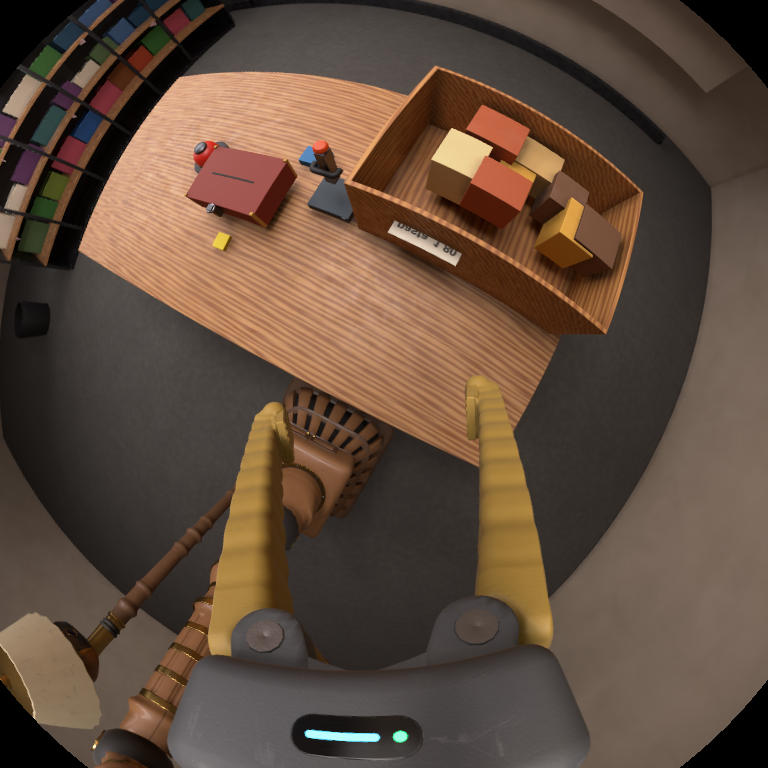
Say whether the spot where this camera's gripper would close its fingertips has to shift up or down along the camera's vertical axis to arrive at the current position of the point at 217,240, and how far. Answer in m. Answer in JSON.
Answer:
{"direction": "up", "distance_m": 0.460}

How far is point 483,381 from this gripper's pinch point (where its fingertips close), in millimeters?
87

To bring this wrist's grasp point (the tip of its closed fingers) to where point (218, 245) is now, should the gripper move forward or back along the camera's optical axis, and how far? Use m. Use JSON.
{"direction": "forward", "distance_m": 0.485}

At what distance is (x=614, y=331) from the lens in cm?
147.6

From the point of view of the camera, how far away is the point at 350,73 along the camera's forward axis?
1.236 metres

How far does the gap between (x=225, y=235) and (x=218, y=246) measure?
4.0 cm

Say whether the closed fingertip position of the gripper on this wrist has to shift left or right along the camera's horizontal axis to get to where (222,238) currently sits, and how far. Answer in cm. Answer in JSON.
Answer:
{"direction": "left", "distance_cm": 48.3}

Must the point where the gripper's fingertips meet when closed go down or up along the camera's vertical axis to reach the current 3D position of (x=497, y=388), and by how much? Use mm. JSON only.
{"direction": "up", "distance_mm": 20}

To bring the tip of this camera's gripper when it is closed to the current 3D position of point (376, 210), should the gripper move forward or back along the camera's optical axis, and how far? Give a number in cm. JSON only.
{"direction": "forward", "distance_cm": 31.0}

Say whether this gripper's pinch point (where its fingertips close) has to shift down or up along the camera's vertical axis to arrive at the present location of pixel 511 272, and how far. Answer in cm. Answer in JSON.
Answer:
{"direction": "up", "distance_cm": 24.5}

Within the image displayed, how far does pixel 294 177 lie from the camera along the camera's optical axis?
2.116 feet

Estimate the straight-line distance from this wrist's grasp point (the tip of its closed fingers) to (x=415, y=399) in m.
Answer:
0.564

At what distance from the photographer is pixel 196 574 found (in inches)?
74.73

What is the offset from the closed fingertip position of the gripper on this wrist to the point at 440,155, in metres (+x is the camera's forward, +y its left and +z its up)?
(0.245, -0.125, 0.506)

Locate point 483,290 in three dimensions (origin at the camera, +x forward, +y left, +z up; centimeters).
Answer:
(72.7, -26.7, 25.1)

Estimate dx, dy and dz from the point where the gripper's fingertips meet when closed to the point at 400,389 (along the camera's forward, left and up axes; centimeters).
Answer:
(55.3, -5.0, 0.8)

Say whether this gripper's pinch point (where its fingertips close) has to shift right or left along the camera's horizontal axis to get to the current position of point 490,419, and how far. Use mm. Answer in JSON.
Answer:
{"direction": "right", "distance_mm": 65}

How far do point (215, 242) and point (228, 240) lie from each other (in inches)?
1.84

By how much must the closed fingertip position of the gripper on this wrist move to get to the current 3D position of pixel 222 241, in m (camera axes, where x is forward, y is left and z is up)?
(0.483, 0.481, 0.453)

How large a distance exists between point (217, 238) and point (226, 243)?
0.042m
